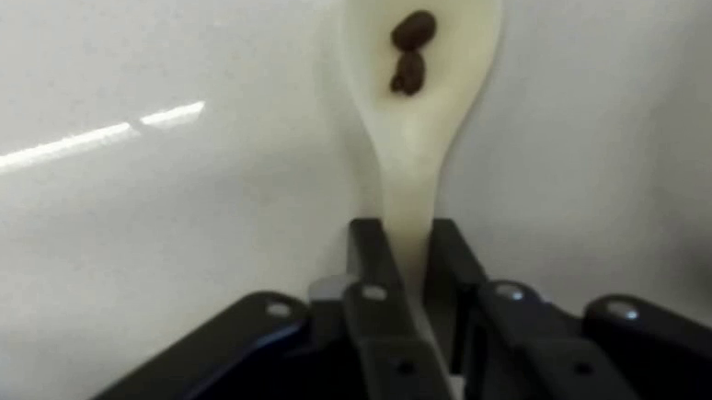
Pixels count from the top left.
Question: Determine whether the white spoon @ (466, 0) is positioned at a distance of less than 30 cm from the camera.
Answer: yes

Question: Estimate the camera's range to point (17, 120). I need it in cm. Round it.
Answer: 15 cm

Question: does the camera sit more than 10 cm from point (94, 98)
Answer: yes

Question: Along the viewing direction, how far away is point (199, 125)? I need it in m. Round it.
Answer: 0.16 m

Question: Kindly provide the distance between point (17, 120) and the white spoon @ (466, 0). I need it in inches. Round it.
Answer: 4 in

